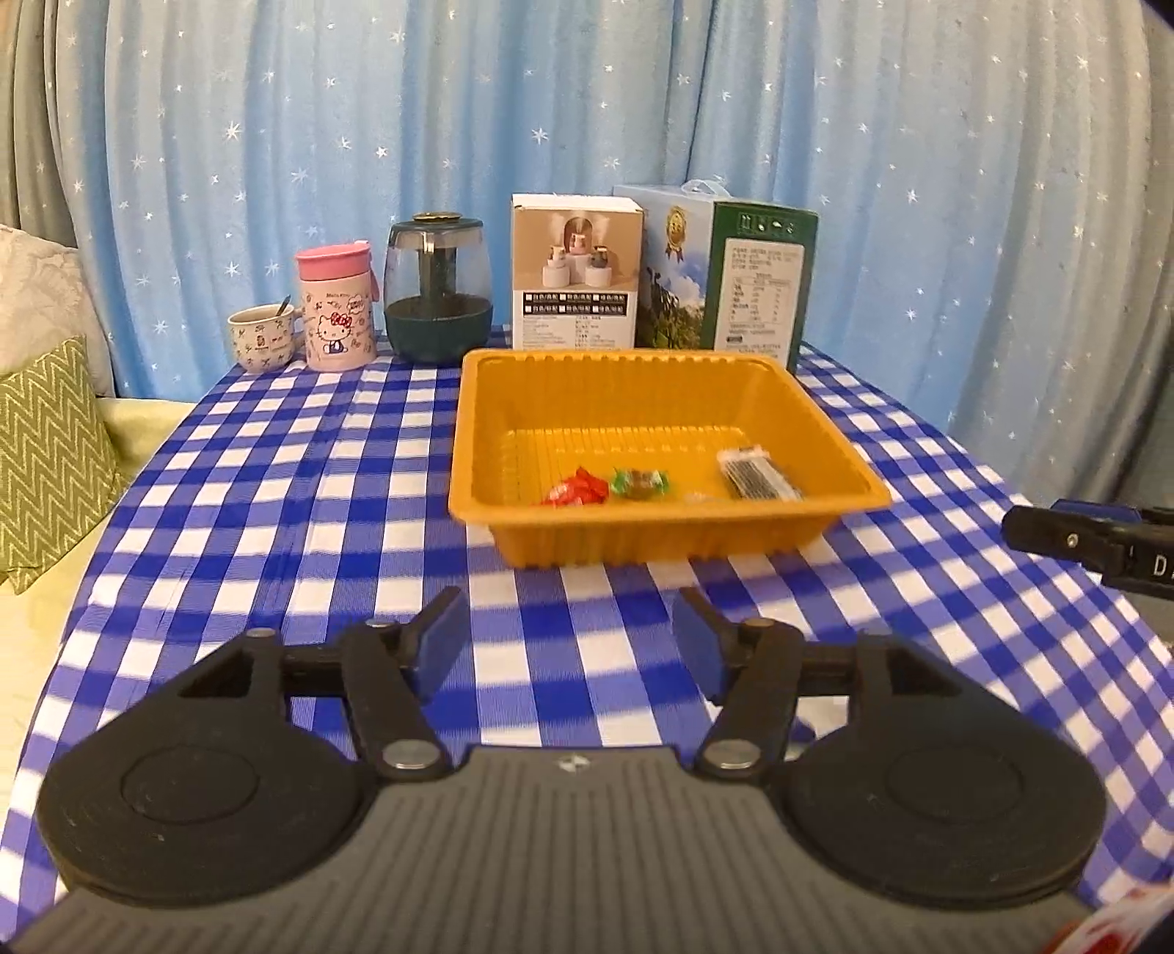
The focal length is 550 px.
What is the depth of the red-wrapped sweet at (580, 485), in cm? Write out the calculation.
Actual span ≈ 3.5 cm
Edge pixels: (554, 487), (607, 485)
Apparent span = √((607 − 554)² + (487 − 485)²) = 53 px
Distance from the camera = focal length × actual span ÷ apparent span = 550 × 3.5 ÷ 53 = 36.3 cm
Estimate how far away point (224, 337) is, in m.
0.921
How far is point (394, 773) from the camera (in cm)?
5.6
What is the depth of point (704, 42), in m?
0.624
